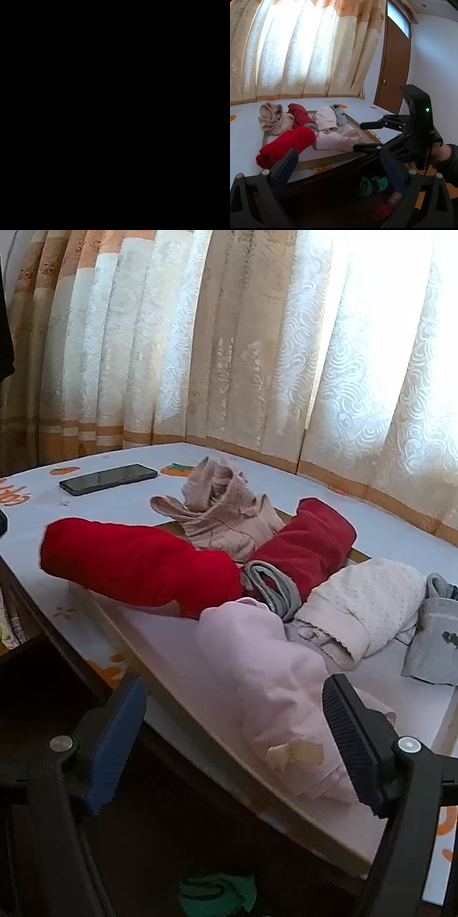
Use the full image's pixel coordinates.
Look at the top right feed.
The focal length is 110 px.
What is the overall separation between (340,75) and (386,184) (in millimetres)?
673

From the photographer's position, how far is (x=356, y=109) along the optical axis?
23.60 inches

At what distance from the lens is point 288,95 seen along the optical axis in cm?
58.2

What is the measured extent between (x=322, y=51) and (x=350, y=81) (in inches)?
12.09

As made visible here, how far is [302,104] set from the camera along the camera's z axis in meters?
0.535

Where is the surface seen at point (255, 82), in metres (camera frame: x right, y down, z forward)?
(-0.478, -0.184, 0.423)

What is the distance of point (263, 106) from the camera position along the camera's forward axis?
0.222m

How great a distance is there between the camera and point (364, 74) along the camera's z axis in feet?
2.679

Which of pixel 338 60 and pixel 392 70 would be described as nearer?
pixel 338 60

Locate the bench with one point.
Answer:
(236, 140)

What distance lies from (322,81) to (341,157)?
0.556 m

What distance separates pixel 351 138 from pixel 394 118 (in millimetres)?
112

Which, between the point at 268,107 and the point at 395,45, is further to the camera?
the point at 395,45

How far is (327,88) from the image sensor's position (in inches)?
28.35

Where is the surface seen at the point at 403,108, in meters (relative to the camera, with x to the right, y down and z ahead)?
(1.011, -0.108, 1.631)

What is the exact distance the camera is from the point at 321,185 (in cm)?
18.2

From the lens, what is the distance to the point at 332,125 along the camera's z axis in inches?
11.98

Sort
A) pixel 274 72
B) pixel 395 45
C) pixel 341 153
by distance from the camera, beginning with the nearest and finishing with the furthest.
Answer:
pixel 341 153 < pixel 274 72 < pixel 395 45

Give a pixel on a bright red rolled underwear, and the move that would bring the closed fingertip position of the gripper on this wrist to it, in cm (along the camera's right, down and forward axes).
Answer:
(285, 143), offset (-8.7, 0.6, 2.1)
